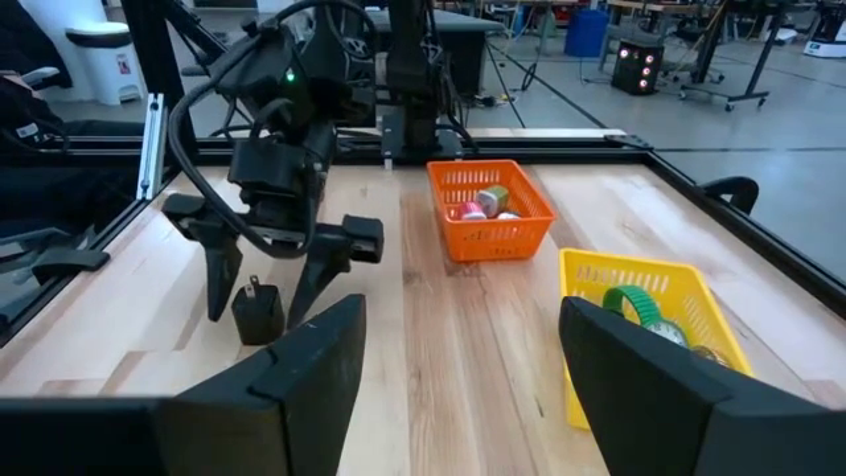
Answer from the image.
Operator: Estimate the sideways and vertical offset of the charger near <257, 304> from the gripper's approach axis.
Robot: left by 14.0 cm, then down by 10.7 cm
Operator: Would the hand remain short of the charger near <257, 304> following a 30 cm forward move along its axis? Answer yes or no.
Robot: no
